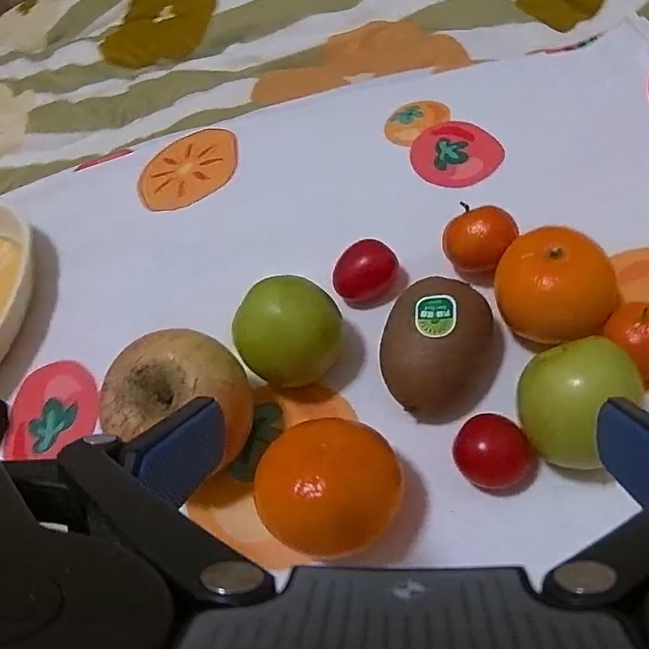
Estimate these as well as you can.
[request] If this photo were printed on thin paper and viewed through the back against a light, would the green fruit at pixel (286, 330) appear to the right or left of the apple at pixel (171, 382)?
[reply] left
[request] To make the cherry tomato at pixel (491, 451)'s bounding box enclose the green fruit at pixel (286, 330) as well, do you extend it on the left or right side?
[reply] left
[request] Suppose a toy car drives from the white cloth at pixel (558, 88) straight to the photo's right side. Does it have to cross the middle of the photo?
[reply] no
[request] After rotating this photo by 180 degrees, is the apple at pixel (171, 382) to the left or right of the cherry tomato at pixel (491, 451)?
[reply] right
